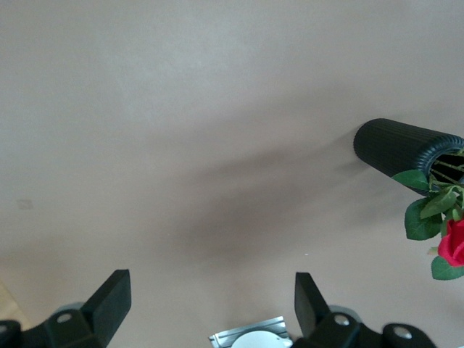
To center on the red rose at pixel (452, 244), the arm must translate right.
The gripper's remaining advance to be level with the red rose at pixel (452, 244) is fourteen centimetres.
